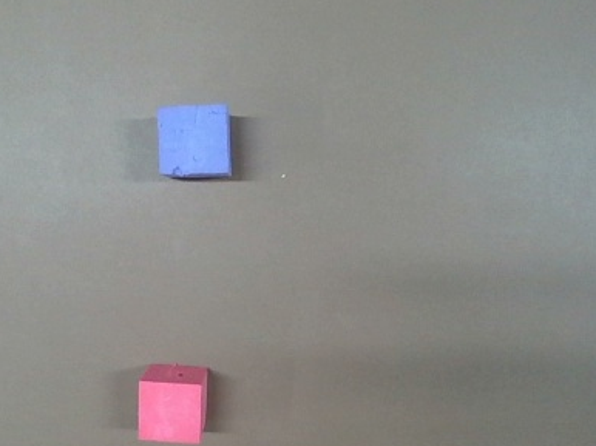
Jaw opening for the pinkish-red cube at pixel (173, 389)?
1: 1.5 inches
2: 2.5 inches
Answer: 2
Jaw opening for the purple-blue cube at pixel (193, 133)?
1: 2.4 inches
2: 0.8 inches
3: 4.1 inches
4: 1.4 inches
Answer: 1
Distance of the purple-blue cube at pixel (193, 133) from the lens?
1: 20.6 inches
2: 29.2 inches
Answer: 1
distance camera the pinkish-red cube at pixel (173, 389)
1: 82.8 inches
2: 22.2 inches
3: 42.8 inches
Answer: 2
